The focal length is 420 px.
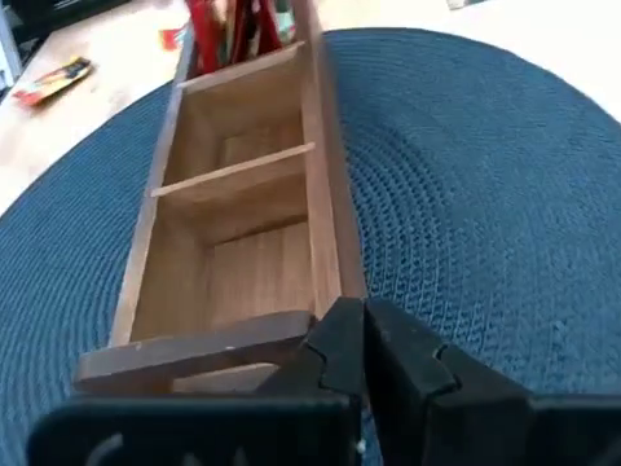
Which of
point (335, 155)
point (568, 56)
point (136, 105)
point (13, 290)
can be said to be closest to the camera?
point (335, 155)

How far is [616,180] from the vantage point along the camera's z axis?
6.18 inches

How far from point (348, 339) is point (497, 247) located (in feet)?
0.349

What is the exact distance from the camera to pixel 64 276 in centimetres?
23.5

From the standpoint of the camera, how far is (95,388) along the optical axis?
0.118 metres

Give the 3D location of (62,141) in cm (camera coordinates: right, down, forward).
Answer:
(-19.9, -7.3, 33.8)

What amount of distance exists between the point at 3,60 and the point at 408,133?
473mm

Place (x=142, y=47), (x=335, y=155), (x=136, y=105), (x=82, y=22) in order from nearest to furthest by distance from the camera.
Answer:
(x=335, y=155), (x=136, y=105), (x=142, y=47), (x=82, y=22)

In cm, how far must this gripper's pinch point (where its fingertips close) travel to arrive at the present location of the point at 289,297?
5.9

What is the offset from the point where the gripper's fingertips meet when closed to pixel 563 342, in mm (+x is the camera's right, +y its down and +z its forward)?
(68, 16, 22)

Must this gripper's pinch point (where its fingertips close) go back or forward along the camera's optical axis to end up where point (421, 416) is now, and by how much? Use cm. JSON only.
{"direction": "back", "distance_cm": 5.0}

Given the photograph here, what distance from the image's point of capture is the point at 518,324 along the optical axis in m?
0.139

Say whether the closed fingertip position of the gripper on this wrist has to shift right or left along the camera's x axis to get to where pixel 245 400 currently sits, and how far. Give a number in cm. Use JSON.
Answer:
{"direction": "left", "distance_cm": 1.9}

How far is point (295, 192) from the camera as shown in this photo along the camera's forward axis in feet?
0.556

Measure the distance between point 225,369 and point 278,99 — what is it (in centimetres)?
14.9

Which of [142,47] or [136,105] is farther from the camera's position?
[142,47]

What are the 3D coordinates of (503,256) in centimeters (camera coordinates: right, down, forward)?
(7.3, 0.9, 15.5)

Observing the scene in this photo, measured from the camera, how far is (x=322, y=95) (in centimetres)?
18.8

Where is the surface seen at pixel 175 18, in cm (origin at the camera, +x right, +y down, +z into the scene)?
(-13.3, -21.1, 41.1)

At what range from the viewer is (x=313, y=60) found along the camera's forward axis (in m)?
0.196

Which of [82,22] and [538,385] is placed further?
[82,22]

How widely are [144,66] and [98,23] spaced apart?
172mm

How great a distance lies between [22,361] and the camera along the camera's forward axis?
0.207 metres

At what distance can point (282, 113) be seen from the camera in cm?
22.2

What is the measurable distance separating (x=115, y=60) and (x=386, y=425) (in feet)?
1.408

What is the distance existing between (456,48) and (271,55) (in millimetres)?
109
